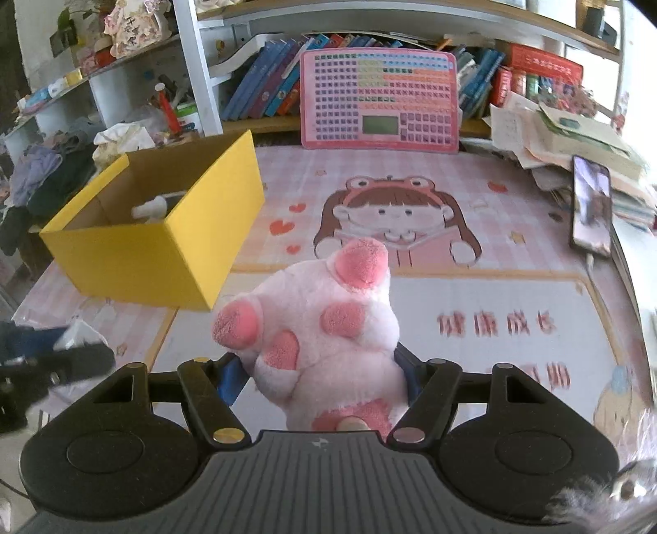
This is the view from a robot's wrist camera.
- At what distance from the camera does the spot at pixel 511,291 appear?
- ~29.2 cm
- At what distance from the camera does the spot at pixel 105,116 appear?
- ~68.3 cm
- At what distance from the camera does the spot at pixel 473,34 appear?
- ~48.6 cm
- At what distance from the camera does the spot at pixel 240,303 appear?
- ~11.4 cm
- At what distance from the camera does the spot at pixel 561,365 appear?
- ~22.0 cm
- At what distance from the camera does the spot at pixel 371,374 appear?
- ~9.9 cm
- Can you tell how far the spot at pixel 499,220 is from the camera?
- ~37.9 cm
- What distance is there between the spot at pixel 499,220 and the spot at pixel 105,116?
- ~103.6 cm
